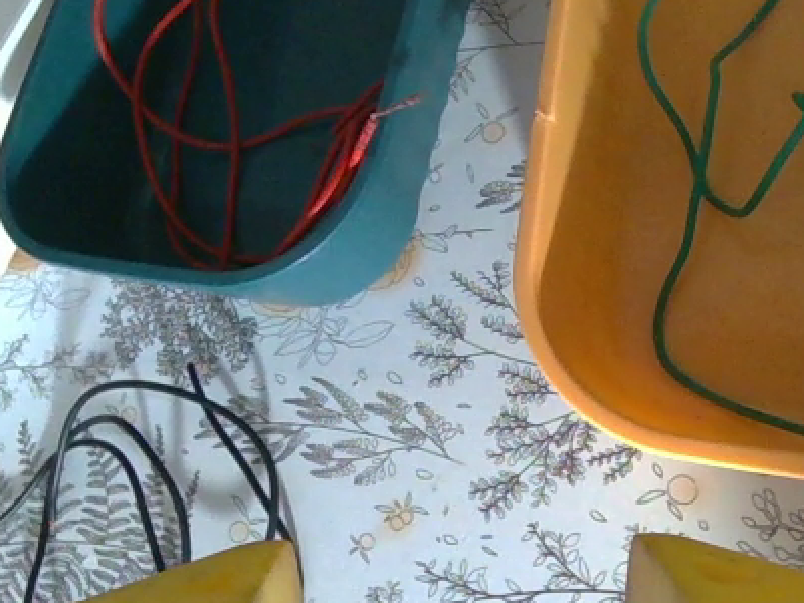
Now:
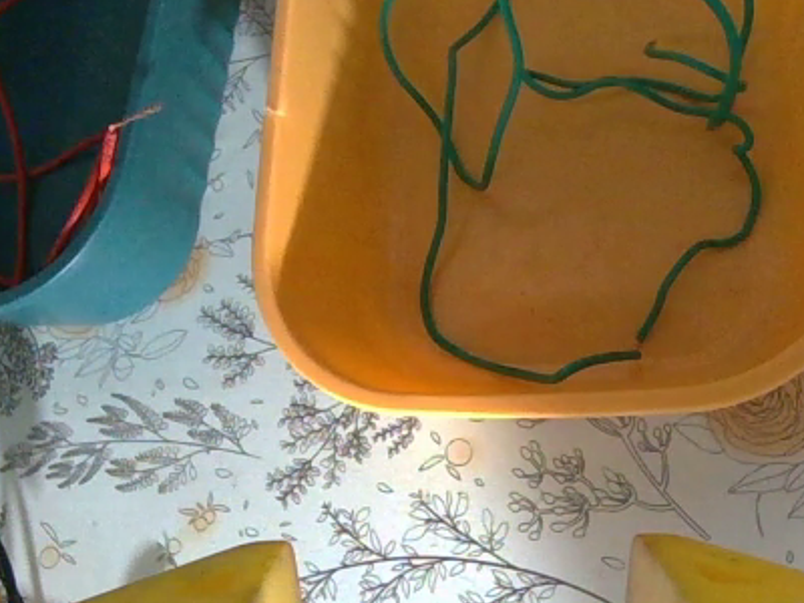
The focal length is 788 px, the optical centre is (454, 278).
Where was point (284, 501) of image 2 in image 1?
[487, 513]
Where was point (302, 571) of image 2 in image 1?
[502, 589]
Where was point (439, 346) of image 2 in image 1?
[669, 375]
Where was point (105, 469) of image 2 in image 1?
[300, 452]
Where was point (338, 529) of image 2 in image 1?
[544, 551]
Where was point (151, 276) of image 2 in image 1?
[372, 265]
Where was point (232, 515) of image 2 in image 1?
[430, 519]
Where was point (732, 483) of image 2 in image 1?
out of view
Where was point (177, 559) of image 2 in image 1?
[370, 555]
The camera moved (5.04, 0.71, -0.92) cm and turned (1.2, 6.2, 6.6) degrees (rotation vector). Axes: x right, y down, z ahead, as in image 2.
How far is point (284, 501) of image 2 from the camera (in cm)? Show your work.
Same point in image 1: (487, 513)
Lens distortion: small
Corrected for the turn = (487, 513) rotated by (-1.2, -6.2, -6.6) degrees = (430, 530)
Parallax in x = 430 - 284 = 146 px
Pixels from centre = 430 - 454 = -24 px
Depth = (focal length × move right - pixels from centre × move ahead) / parallax = (788 × 5.04 - (-24) × (-0.92)) / 146 = (3971.52 - 22.08) / 146 = 3949.44 / 146 = 27.1 cm
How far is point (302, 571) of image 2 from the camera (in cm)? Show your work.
Same point in image 1: (502, 589)
Lens distortion: small
Corrected for the turn = (502, 589) rotated by (-1.2, -6.2, -6.6) degrees = (453, 604)
Parallax in x = 453 - 302 = 151 px
Pixels from centre = 453 - 454 = -1 px
Depth = (focal length × move right - pixels from centre × move ahead) / parallax = (788 × 5.04 - (-1) × (-0.92)) / 151 = (3971.52 - 0.92) / 151 = 3970.6 / 151 = 26.3 cm
